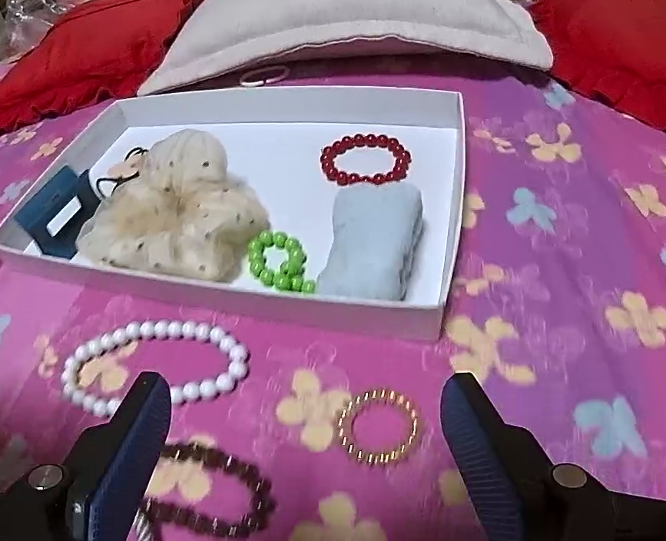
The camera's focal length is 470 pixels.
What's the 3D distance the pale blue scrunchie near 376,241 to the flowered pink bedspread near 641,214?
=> It comes to 19.6 centimeters.
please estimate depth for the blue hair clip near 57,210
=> 30.9 centimeters from the camera.
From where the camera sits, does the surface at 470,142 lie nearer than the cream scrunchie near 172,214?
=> no
